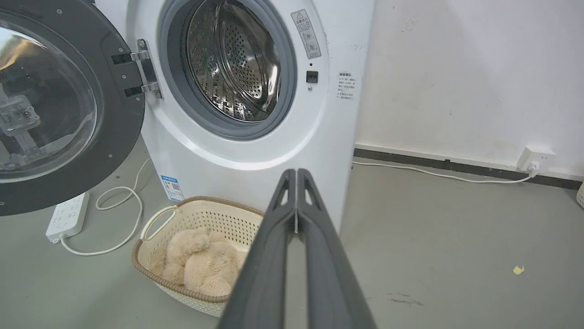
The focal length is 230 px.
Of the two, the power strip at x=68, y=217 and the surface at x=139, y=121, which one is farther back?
The power strip at x=68, y=217
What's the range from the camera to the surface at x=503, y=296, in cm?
53.2 cm
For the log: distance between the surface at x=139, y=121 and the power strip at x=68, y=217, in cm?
52.6 cm
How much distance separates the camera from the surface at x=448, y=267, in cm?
60.7 cm
